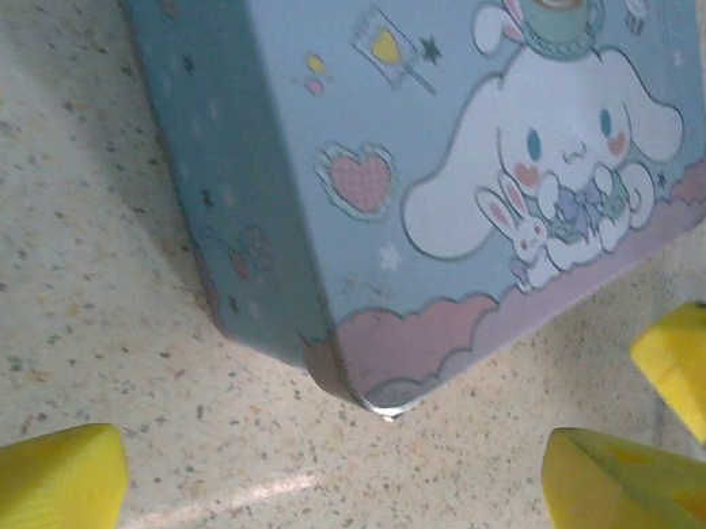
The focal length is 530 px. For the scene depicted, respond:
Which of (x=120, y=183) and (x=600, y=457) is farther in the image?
(x=120, y=183)

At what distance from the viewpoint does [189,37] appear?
0.377 feet

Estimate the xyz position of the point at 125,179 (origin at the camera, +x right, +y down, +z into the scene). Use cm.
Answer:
(-6.6, -2.5, 14.9)

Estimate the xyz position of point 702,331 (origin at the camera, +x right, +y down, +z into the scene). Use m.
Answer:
(0.130, 0.025, 0.202)

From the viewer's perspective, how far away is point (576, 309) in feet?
0.925

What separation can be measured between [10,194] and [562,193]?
0.479ft

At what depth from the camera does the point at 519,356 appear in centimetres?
25.5

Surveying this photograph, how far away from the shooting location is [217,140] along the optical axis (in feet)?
0.392

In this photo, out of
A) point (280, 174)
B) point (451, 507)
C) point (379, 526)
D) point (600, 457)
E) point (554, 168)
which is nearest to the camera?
point (600, 457)

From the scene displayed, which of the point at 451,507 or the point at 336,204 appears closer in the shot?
the point at 336,204

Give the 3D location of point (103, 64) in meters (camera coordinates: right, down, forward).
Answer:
(-0.070, -0.057, 0.144)

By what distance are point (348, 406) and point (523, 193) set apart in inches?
4.13

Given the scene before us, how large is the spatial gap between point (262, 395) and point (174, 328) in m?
0.039

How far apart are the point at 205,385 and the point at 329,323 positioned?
7.8 centimetres

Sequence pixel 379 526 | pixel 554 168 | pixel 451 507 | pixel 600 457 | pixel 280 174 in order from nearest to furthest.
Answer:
pixel 600 457 < pixel 280 174 < pixel 554 168 < pixel 379 526 < pixel 451 507

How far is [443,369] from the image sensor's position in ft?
0.396

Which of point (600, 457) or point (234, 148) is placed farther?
point (234, 148)

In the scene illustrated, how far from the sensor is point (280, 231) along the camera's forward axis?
0.356 ft

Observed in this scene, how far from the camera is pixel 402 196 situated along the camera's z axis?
11.2cm

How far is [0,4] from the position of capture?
130mm

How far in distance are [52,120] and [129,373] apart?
0.074 m

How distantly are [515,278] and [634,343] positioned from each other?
103 mm

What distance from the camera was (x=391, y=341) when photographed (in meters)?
0.112
